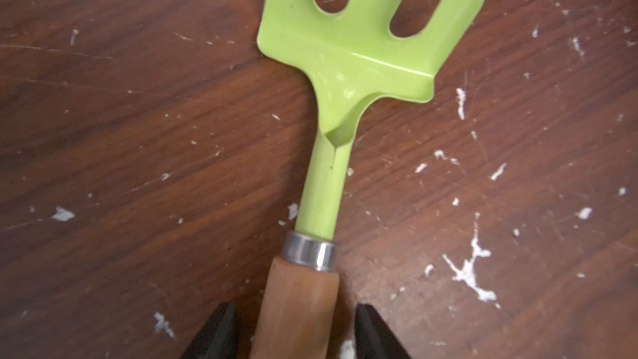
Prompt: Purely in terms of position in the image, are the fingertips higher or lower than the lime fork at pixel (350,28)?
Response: In the image, the fingertips appear lower than the lime fork at pixel (350,28).

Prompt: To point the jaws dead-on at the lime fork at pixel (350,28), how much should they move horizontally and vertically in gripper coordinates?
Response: Move 22 millimeters right and 80 millimeters up.

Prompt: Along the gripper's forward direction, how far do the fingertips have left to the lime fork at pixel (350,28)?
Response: 48 millimeters more.

